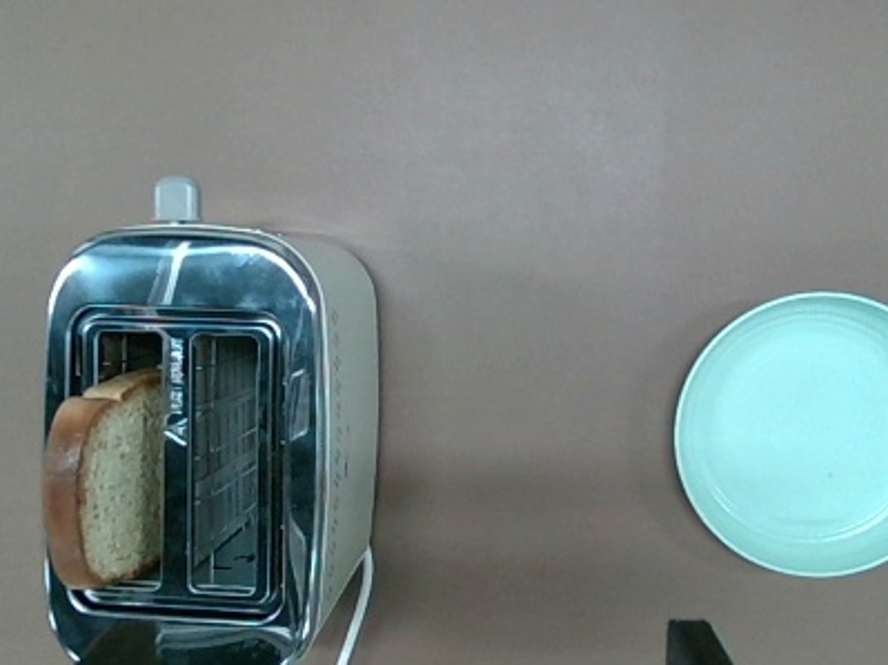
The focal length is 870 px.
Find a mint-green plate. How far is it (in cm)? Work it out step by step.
Location: (822, 414)
Opposite edges: (821, 294), (821, 574)
Apparent size = 574 - 294 = 280 px
Real size ≈ 19.7 cm
Distance from the camera = focal length · real size / apparent size = 870 · 19.7 / 280 = 61.2 cm
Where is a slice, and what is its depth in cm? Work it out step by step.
Location: (103, 481)
Opposite edges: (103, 383), (103, 586)
Apparent size = 586 - 383 = 203 px
Real size ≈ 10.2 cm
Distance from the camera = focal length · real size / apparent size = 870 · 10.2 / 203 = 43.7 cm
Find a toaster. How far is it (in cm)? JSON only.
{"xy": [257, 323], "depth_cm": 44.9}
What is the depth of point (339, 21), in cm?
61.9
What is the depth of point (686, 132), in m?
0.608
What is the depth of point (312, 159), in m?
0.626
